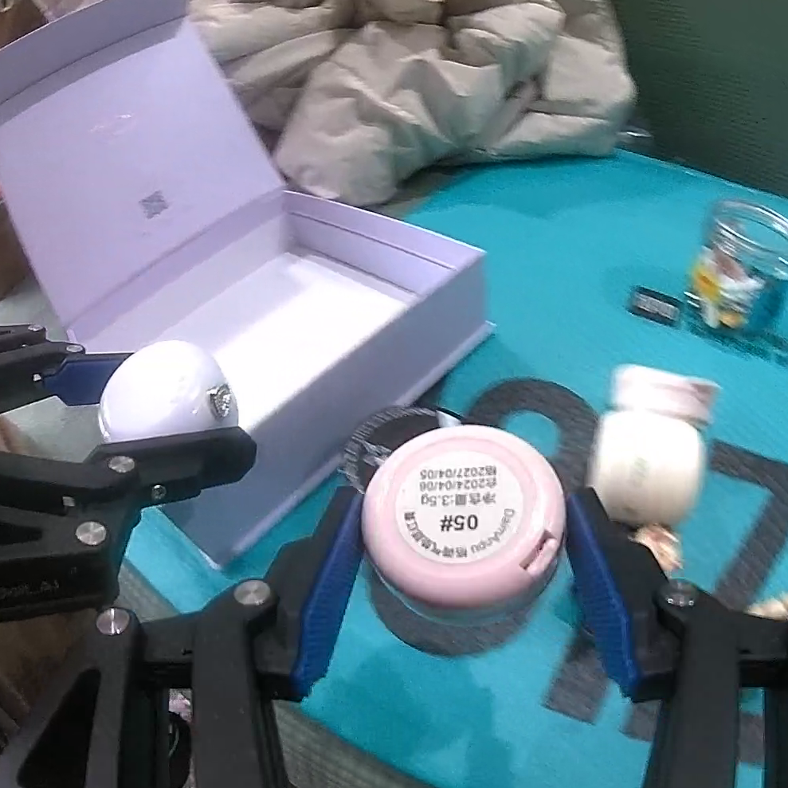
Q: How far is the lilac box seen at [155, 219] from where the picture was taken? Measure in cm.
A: Depth: 31.7 cm.
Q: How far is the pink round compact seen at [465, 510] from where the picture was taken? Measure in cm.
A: Depth: 9.2 cm.
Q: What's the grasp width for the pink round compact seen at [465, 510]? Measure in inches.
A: 1.6 in or so.
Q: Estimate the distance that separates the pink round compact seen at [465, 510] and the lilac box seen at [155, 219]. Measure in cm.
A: Estimated: 36.0 cm.
